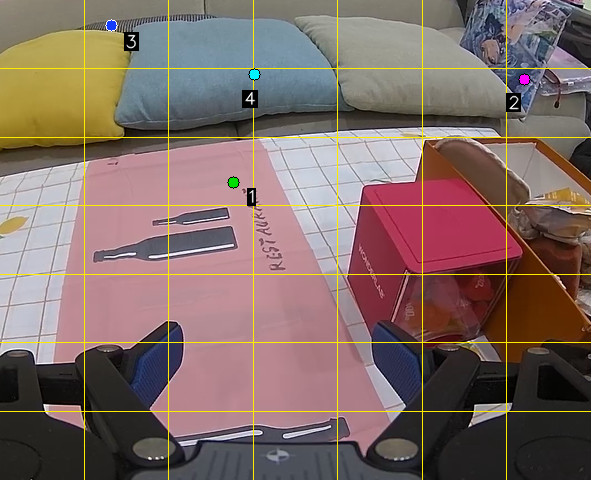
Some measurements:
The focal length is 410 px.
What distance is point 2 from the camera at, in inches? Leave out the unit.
34
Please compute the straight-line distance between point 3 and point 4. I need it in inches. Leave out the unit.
24
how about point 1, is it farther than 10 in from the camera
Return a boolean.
true
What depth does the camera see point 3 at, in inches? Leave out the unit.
38
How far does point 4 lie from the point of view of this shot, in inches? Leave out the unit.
27
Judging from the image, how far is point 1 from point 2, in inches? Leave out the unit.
31
